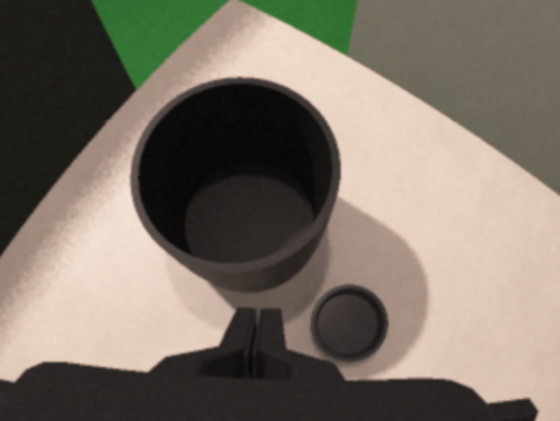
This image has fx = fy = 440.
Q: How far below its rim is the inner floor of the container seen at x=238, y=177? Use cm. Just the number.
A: 10.2
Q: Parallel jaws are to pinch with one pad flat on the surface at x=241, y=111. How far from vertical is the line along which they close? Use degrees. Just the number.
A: 89
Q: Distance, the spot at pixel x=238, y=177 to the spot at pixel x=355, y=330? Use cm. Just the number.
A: 14.4
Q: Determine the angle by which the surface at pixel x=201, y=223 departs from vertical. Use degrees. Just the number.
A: 90
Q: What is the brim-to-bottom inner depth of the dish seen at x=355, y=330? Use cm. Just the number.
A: 1.2
